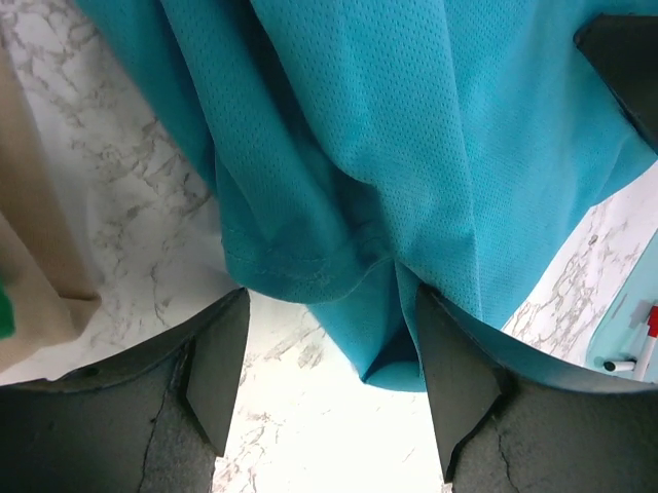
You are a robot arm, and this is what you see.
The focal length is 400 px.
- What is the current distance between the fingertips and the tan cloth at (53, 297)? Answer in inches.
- 3.3 inches
